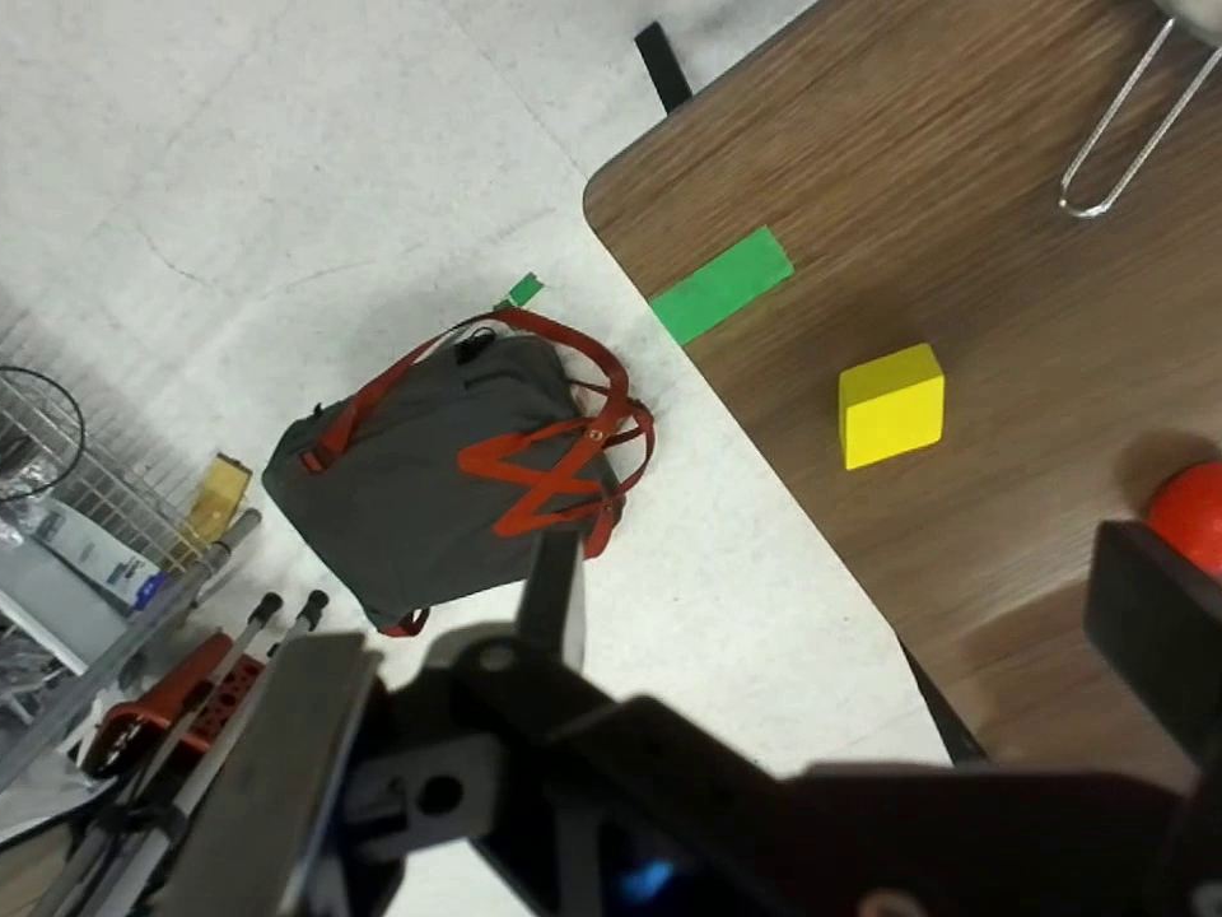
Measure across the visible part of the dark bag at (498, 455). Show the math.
Real span ≈ 41.1 cm
Endpoints: (325, 561), (626, 378)
Span in the image = √((626 − 325)² + (561 − 378)²) = 352 px
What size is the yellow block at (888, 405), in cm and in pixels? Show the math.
Real span ≈ 4.2 cm
Endpoints: (839, 422), (943, 388)
Span in the image = √((943 − 839)² + (422 − 388)²) = 109 px
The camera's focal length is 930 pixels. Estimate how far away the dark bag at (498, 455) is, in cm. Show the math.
Depth = focal length × real span / span in the image = 930 × 41.1 / 352 = 108.6 cm
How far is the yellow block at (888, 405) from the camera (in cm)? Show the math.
Depth = focal length × real span / span in the image = 930 × 4.2 / 109 = 35.8 cm
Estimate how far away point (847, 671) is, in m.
1.333
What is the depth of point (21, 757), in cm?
100.4
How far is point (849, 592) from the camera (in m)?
1.272
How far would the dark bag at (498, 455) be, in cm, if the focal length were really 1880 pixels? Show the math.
Depth = focal length × real span / span in the image = 1880 × 41.1 / 352 = 219.5 cm
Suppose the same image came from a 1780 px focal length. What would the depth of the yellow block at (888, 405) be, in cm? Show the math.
Depth = focal length × real span / span in the image = 1780 × 4.2 / 109 = 68.6 cm
